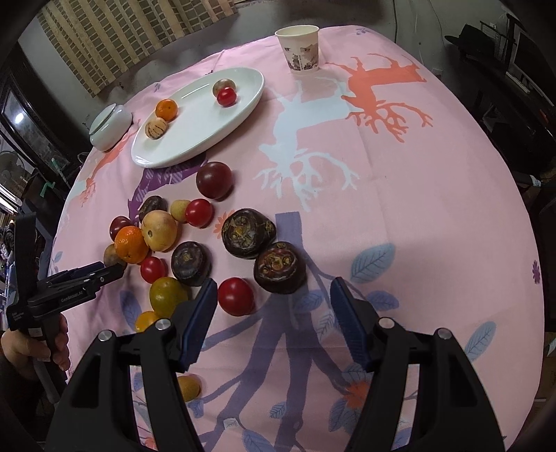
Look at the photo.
The z-distance from the camera to the surface at (170, 375) is 1.9 inches.
The nearer to the camera, of the surface at (328, 49) and the red tomato at (235, 295), is the red tomato at (235, 295).
Between the dark purple fruit at (279, 267) and the surface at (428, 99), the nearer to the camera turns out to be the dark purple fruit at (279, 267).
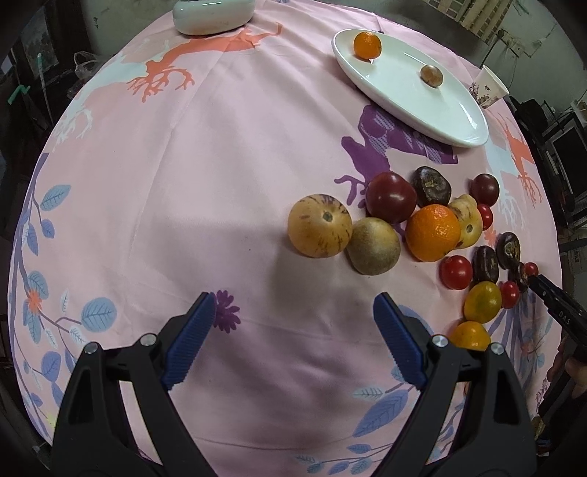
The z-distance from the camera to the brown fruit at (431, 75) is 9.4 inches.
The nearer to the camera, of the striped yellow fruit at (319, 225) and the white oval plate at (436, 106), is the striped yellow fruit.
Between the surface at (422, 182) and the surface at (310, 219), the nearer to the camera turns out to be the surface at (310, 219).
